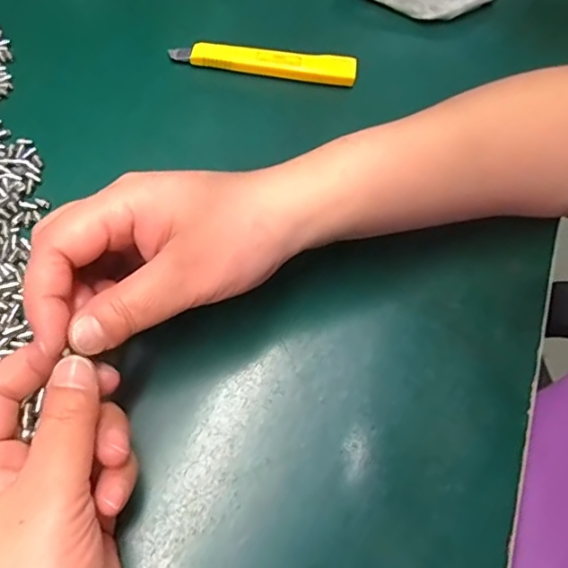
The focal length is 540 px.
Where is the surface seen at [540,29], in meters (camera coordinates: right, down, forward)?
(0.197, -0.198, 0.425)

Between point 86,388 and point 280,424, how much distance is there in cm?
9.8

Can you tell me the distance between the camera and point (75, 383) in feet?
0.668

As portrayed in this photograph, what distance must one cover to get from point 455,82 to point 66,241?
1.043 feet

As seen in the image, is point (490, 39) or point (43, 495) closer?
point (43, 495)

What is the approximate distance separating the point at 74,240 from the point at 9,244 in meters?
0.105

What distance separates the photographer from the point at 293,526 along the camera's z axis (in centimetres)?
25.0

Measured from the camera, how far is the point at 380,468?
0.264m

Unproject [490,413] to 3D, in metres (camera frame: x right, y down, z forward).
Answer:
(0.096, 0.059, 0.281)

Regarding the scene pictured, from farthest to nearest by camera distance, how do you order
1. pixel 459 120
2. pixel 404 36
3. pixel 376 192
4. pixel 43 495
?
pixel 404 36 > pixel 459 120 > pixel 376 192 > pixel 43 495

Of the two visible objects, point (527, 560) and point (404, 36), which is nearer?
point (527, 560)

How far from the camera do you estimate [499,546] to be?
25.6cm

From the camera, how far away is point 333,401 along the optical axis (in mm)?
275

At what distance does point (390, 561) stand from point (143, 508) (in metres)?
0.106

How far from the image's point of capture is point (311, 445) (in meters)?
0.265

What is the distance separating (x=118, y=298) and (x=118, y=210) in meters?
0.035

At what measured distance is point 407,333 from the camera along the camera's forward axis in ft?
0.961

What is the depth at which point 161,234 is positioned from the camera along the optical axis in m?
0.218

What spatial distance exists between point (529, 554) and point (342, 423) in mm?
90

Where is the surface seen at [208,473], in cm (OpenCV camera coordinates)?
(-3.5, 8.3, 25.4)

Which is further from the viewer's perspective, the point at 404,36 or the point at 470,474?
the point at 404,36

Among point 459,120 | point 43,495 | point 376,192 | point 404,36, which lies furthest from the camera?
point 404,36

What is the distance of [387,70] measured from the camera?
1.332 feet
